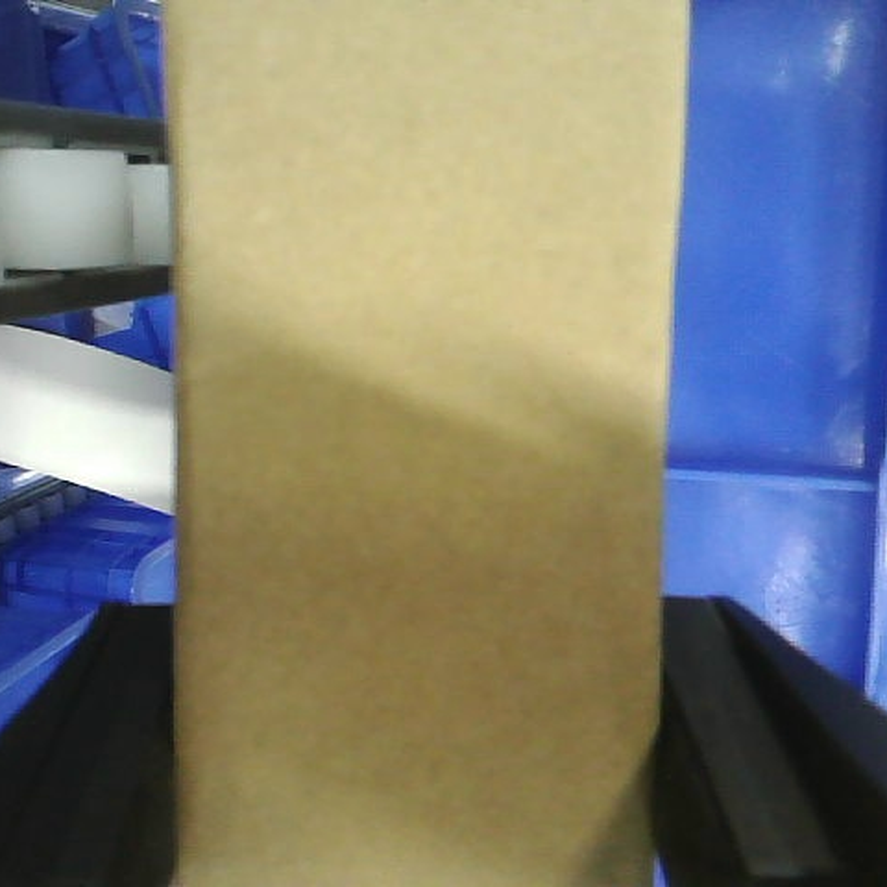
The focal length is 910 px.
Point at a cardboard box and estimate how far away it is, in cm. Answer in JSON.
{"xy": [424, 464], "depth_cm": 8.8}
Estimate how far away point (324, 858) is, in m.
0.089
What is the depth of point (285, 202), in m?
0.086
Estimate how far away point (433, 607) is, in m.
0.089
